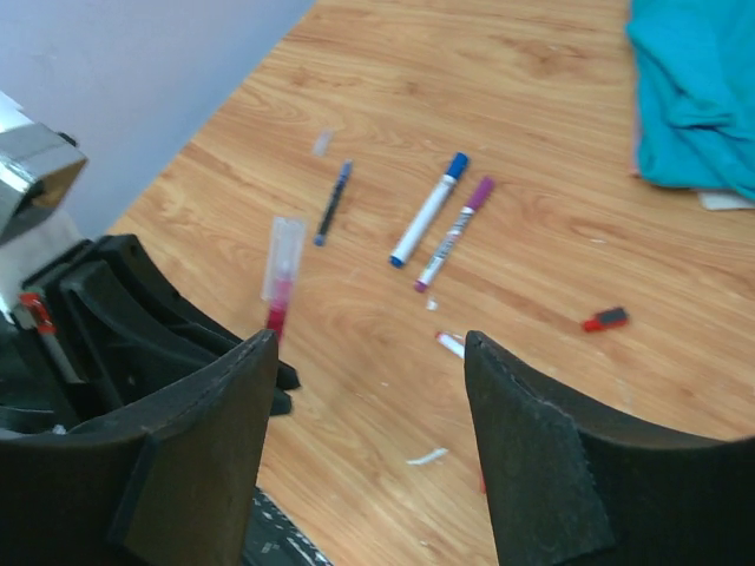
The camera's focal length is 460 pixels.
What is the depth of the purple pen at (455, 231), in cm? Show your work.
Actual span ~ 13.9 cm
Edges: (416, 290), (490, 179)
Apparent span = sqrt((490 - 416)**2 + (290 - 179)**2) = 133 px
Depth = focal length * actual span / apparent span = 460 * 13.9 / 133 = 48.1 cm
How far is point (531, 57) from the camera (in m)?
0.54
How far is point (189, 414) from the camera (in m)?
0.08
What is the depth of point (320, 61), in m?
0.67
